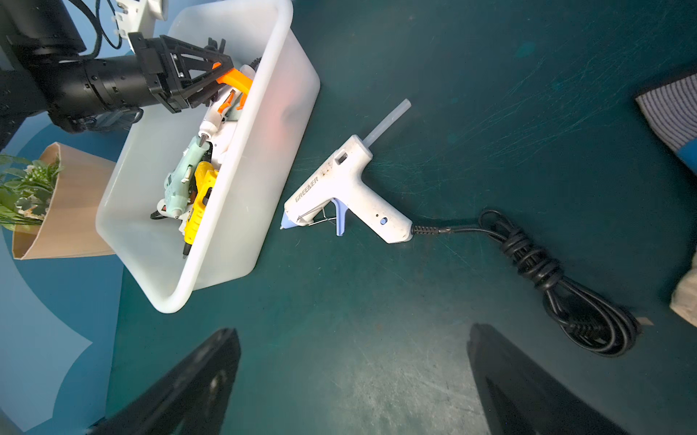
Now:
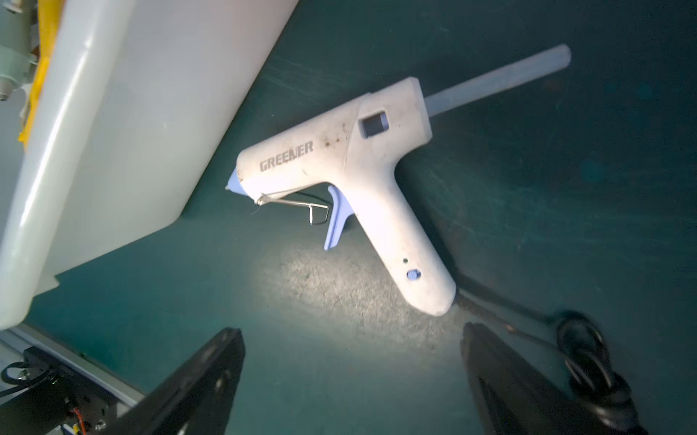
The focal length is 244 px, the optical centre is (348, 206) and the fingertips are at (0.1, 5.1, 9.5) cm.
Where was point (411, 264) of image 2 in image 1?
[380, 216]
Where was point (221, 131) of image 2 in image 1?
[275, 202]
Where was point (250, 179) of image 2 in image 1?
[292, 209]
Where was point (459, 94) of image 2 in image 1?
[376, 133]
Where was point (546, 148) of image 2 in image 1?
[428, 139]
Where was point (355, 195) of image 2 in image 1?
[343, 193]
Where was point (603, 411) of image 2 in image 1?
[510, 243]
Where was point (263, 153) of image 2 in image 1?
[296, 194]
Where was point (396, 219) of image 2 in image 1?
[365, 196]
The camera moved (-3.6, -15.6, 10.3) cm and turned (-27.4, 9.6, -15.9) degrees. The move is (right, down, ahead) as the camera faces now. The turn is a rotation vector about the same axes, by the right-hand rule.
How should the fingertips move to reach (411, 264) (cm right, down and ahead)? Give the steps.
Same point in image 1: (380, 216)
Lens distortion: small
Corrected for the turn = (380, 216) rotated by (27.4, -9.6, 15.9) degrees = (353, 97)
Shift in y = 97 - 264 = -167 px
Pixels from centre = 97 - 206 = -109 px
Depth = (focal length * move down - pixels from centre * move ahead) / shift = (244 * (-15.6) - (-109) * 10.3) / (-167) = (-3806.4 - (-1122.7)) / (-167) = -2683.7 / (-167) = 16.1 cm
Right of the camera ≈ 4.1 cm
Down from the camera ≈ 3.6 cm
Offset = (right, down, depth) - fingertips = (4.1, 3.6, 16.1) - (0.1, 5.1, 9.5) = (4.0, -1.5, 6.6) cm
Would closing now pinch that exact spot? no
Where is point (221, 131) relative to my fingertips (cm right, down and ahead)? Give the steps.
Same point in image 1: (275, 202)
Lens distortion: small
Corrected for the turn = (275, 202) rotated by (27.4, -9.6, 15.9) degrees = (234, 37)
Shift in y = 37 - 131 = -94 px
Pixels from centre = 37 - 206 = -169 px
Depth = (focal length * move down - pixels from centre * move ahead) / shift = (244 * (-15.6) - (-169) * 10.3) / (-94) = (-3806.4 - (-1740.7)) / (-94) = -2065.7 / (-94) = 22.0 cm
Right of the camera ≈ -11.4 cm
Down from the camera ≈ -6.3 cm
Offset = (right, down, depth) - fingertips = (-11.4, -6.3, 22.0) - (0.1, 5.1, 9.5) = (-11.5, -11.4, 12.5) cm
Would closing now pinch that exact spot? no
